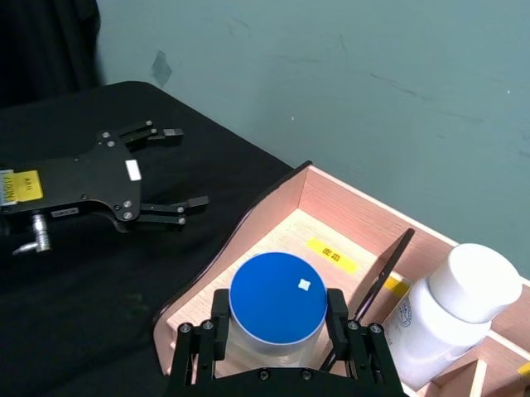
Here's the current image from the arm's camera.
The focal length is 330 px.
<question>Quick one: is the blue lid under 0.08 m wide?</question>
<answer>yes</answer>
